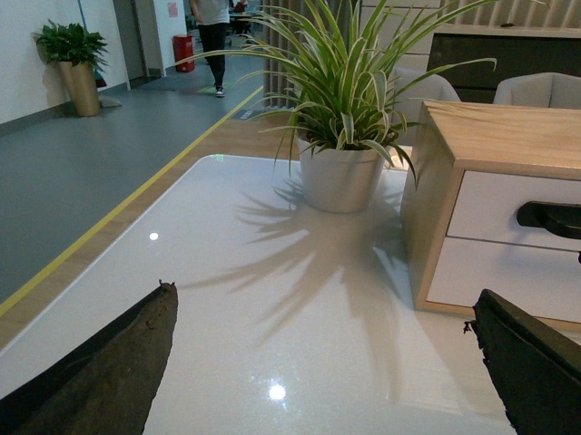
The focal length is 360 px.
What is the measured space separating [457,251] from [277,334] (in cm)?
23.1

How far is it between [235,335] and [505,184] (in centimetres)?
33.9

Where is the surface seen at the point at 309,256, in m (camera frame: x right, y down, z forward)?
(0.030, 0.054, 0.572)

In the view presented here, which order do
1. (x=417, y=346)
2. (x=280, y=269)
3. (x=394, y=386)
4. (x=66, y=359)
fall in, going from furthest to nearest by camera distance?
1. (x=280, y=269)
2. (x=417, y=346)
3. (x=394, y=386)
4. (x=66, y=359)

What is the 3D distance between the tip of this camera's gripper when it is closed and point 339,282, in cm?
43.0

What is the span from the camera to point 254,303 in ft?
1.582

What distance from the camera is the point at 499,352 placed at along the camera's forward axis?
0.290 ft

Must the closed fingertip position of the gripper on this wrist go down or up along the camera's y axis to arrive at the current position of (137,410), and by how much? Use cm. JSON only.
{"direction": "down", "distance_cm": 2.1}

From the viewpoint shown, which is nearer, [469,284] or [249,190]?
[469,284]

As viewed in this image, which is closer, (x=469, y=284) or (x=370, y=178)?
(x=469, y=284)

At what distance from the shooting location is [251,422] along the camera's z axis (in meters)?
0.344

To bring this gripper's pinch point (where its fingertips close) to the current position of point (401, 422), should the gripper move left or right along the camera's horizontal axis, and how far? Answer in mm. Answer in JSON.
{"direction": "right", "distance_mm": 99}

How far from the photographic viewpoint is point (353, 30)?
1.813ft

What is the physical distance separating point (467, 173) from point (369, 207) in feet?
1.158

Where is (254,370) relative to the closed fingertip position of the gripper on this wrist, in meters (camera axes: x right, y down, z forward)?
(-0.048, 0.139, 0.292)

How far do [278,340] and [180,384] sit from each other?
0.118 m

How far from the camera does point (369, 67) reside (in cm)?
55.8

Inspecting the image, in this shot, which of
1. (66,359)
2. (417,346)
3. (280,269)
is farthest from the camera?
(280,269)

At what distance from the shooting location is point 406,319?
18.17 inches

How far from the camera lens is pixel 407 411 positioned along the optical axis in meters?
0.358

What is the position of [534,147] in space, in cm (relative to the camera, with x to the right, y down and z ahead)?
(26.7, -8.3, 39.2)

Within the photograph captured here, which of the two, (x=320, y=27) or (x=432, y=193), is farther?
(x=320, y=27)

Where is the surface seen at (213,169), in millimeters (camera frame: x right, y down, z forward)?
(-177, -123, 841)

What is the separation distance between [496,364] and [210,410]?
328 millimetres

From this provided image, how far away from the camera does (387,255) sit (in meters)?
0.582

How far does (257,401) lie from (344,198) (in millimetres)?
395

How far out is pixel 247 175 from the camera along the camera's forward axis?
0.823 meters
